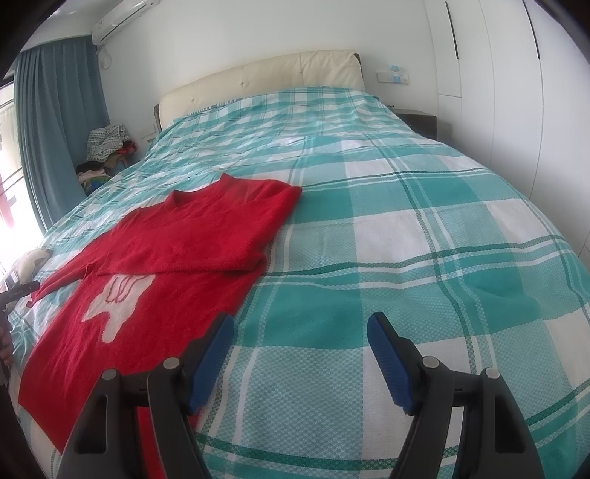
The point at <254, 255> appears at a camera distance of 0.234 m.
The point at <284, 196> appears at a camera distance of 0.310 m.
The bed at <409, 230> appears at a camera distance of 0.226 m.
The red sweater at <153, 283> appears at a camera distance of 0.223 m.
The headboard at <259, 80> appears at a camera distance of 1.313 m.
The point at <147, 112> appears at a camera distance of 1.607 m.
